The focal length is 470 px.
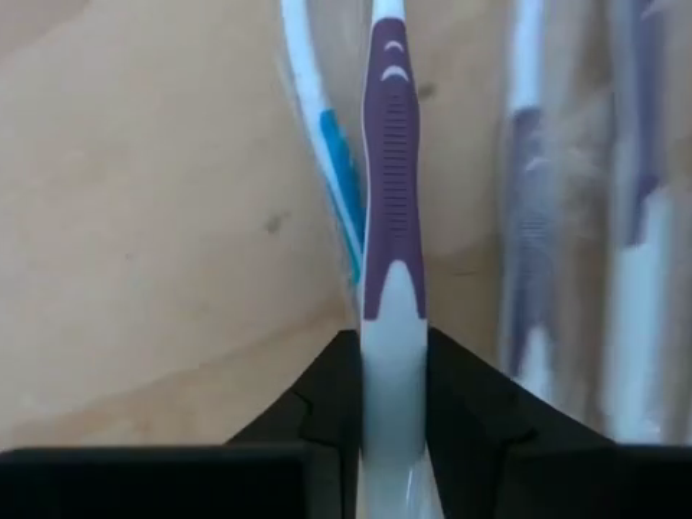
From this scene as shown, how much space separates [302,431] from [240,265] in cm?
6.9

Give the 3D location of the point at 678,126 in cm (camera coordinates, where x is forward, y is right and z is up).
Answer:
(10.7, 7.6, 3.1)

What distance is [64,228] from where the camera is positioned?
124 mm

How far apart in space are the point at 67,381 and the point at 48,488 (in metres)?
0.113

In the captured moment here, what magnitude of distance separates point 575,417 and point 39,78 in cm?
16.3

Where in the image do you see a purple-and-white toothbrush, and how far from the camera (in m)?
[391, 216], 0.096 m

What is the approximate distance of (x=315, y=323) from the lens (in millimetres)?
124

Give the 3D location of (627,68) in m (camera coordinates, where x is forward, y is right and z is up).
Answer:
(0.106, 0.064, 0.043)

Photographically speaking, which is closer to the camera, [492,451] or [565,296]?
[492,451]

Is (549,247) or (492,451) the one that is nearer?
(492,451)

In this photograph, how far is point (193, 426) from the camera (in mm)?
132

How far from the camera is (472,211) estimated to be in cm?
11.7

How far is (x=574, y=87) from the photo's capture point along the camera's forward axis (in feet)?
0.356

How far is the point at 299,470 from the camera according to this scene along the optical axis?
0.115 feet

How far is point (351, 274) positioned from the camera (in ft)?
0.395

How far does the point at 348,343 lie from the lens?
9.6 cm

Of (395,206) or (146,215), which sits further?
(146,215)

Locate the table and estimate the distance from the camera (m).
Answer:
(94,216), 0.123 m

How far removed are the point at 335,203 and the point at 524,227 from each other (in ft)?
0.153
